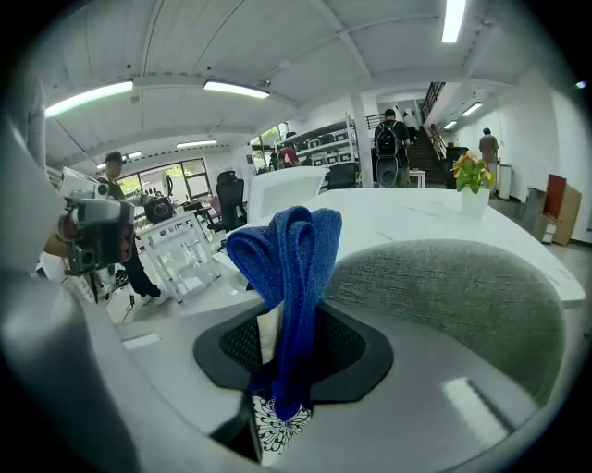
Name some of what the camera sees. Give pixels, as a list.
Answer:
- cloth (289, 269)

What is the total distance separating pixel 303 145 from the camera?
3.06 meters

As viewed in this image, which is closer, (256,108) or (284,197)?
(284,197)

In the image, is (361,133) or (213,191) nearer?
(361,133)

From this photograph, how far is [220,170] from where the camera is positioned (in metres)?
5.36

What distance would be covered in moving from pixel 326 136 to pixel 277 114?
189.5cm

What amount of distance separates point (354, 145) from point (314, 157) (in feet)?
3.24

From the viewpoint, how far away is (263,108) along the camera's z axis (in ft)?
9.41

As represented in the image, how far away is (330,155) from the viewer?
2.83 metres

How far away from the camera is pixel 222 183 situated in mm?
1603

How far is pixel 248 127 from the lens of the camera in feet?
12.74

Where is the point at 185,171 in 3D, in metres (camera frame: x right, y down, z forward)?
(-4.351, -2.343, 4.363)

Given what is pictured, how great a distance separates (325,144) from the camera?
265.2cm

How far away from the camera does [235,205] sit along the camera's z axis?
5.837 ft

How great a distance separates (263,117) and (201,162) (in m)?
3.28

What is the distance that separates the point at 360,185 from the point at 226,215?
9.112ft

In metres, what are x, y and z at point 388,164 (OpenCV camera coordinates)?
(1.308, -0.948, 1.674)

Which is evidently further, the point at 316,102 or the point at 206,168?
the point at 206,168
